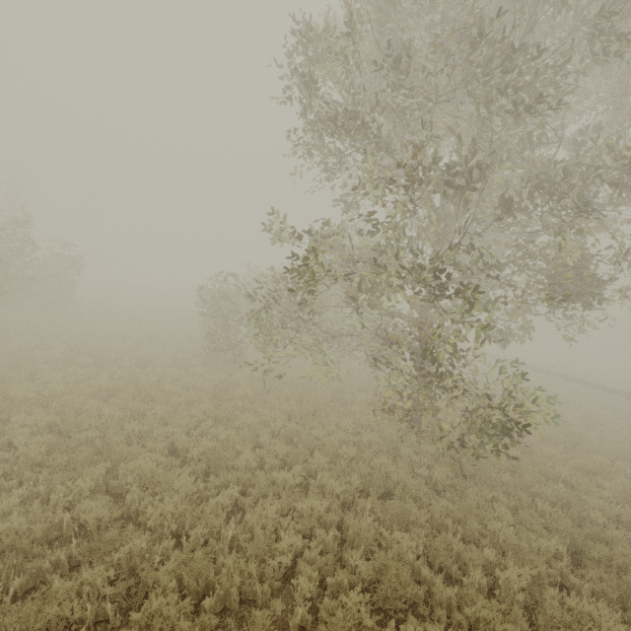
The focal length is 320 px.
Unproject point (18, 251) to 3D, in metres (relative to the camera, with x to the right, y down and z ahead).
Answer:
(-14.55, -3.11, 15.44)

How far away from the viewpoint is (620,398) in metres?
20.4

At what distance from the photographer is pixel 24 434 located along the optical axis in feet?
23.7

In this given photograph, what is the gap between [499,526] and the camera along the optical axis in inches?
252

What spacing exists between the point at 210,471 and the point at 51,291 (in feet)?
67.6

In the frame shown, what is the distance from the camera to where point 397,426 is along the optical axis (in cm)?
1052

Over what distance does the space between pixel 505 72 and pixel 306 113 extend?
3997mm

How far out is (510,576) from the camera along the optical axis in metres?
5.18

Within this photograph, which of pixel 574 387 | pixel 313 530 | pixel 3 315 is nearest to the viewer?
pixel 313 530

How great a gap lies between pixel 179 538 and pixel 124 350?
476 inches

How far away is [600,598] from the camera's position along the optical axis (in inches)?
199

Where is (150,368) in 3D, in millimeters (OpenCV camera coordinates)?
(-6694, 2138, 12789)

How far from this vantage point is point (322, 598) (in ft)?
15.8

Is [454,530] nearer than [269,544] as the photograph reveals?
No

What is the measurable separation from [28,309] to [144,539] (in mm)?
22441

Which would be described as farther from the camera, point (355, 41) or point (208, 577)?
point (355, 41)

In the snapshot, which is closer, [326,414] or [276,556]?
[276,556]

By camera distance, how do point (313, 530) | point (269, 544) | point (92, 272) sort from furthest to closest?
point (92, 272), point (313, 530), point (269, 544)

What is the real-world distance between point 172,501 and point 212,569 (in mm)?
1348

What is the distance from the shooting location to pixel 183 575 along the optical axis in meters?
4.33

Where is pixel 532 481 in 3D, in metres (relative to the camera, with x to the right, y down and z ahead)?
(6.21, 4.74, 9.01)
